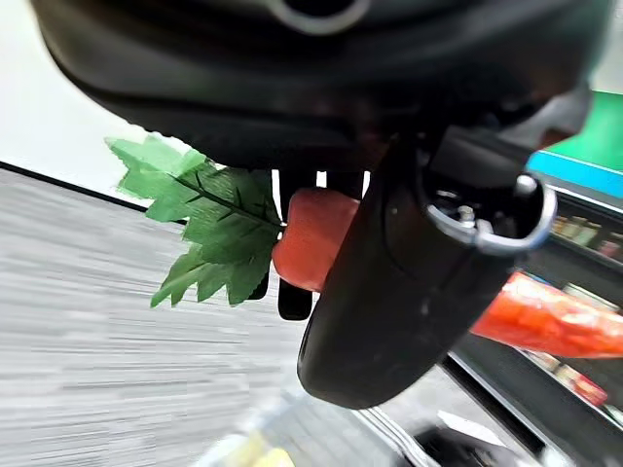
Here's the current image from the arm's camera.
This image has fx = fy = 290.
The spot at pixel (145, 87) is how far from the camera (meters)?
Answer:
0.053
Which is at less depth: the spot at pixel (379, 325) or the spot at pixel (289, 223)?
Answer:
spot at pixel (379, 325)
I want to know how far the spot at pixel (315, 145) is from the camera. I need it in meters.
Answer:
0.064
